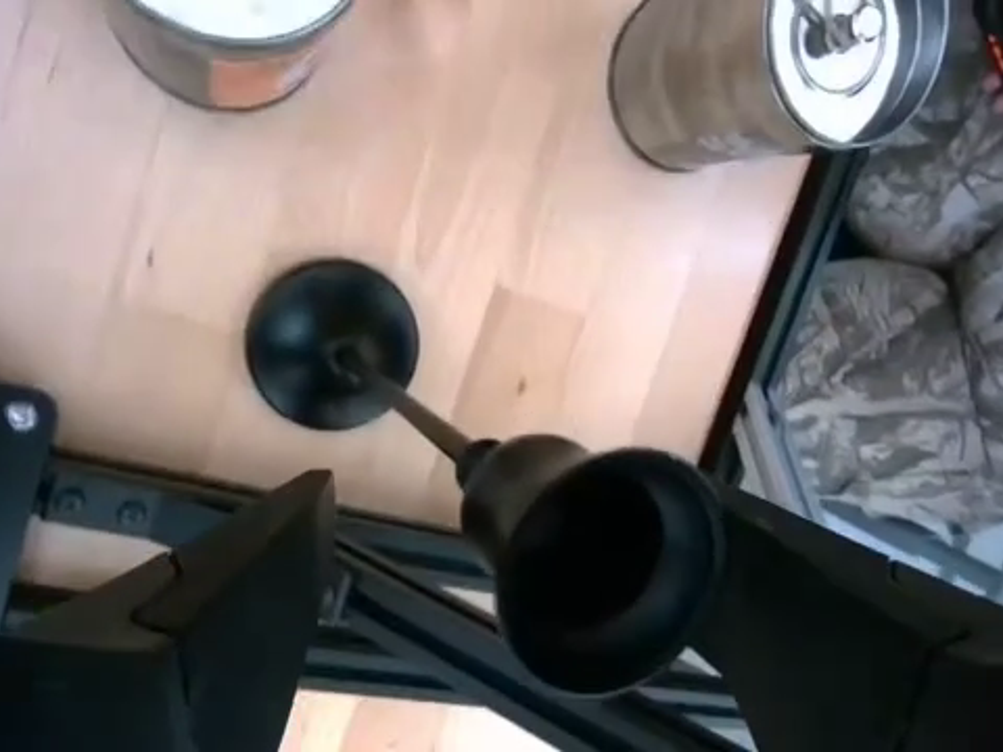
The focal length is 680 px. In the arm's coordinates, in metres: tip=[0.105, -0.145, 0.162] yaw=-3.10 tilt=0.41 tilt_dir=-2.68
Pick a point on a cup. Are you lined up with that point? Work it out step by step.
Cup: pixel (602, 565)
Where the gripper would land: (503, 501)
Gap right in the image ≈ 0.002 m
Gap up in the image ≈ -0.001 m
Image right, in the arm's axes = (cos(yaw), sin(yaw)) = (cos(-3.10), sin(-3.10)) = (-0.999, -0.042)
Image up, in the arm's axes = (-sin(yaw), cos(yaw)) = (0.042, -0.999)
Move = gap right × image right + gap up × image up = 0.002 × (-0.999, -0.042) + (-0.001) × (0.042, -0.999) = (-0.002, 0.001) m
Target = tip + move = (0.105, -0.145) + (-0.002, 0.001) = (0.103, -0.144) m
Distance to move = √((-0.002)² + 0.001²) = 0.002 m
Lined up (within 0.02 m)? 0.002 < 0.02, so yes
